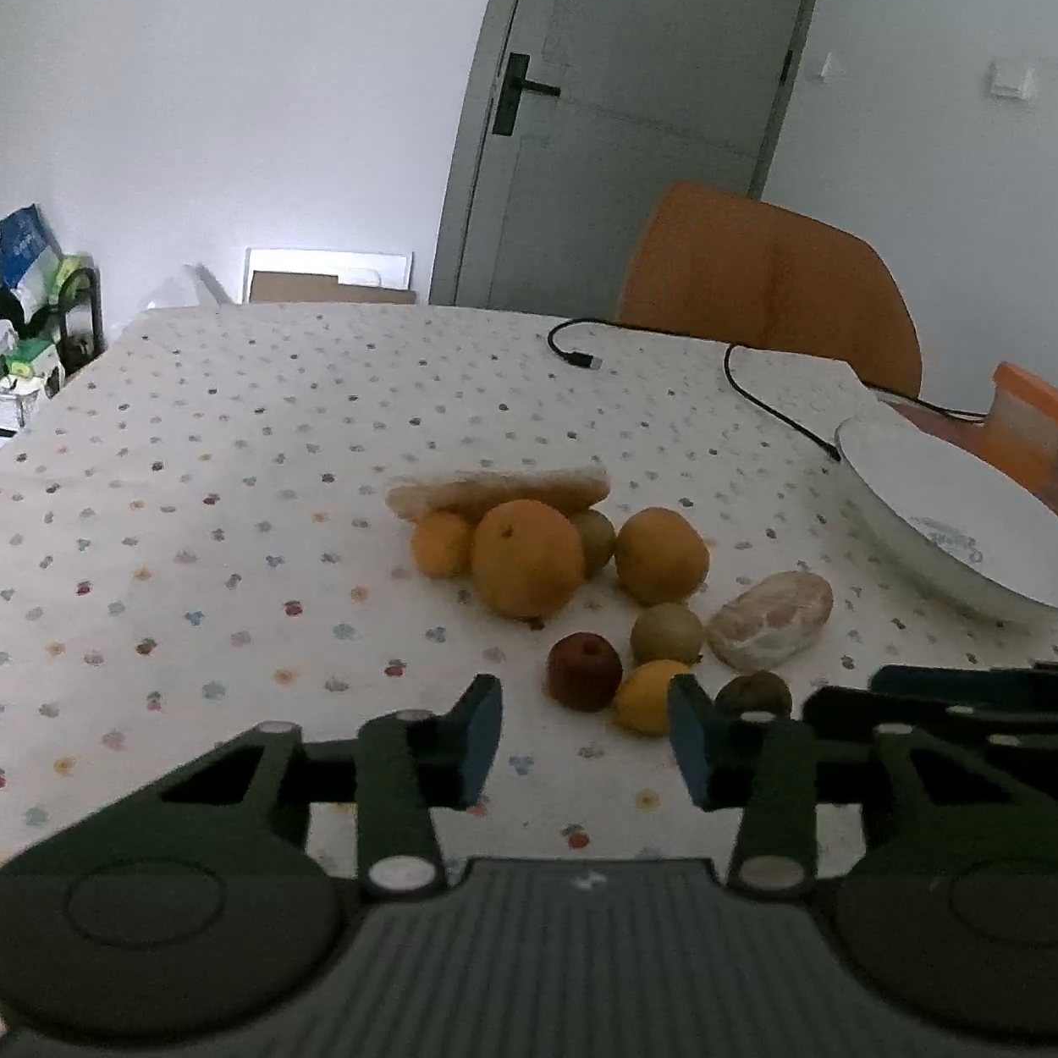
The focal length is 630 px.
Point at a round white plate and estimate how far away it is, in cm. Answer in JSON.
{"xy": [959, 522], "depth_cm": 38.3}
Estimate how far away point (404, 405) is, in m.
0.343
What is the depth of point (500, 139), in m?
1.369
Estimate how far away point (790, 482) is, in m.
0.369
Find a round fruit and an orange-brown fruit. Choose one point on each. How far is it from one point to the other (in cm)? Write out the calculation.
Round fruit: pixel (526, 549), depth ≈ 21.3 cm
Orange-brown fruit: pixel (442, 537), depth ≈ 22.7 cm
Difference in the image plane ≈ 3.3 cm
Depth difference = 22.7 - 21.3 = 1.4 cm
Distance = sqrt(difference in the image plane^2 + depth difference^2) = sqrt(3.3^2 + 1.4^2) = 3.6 cm
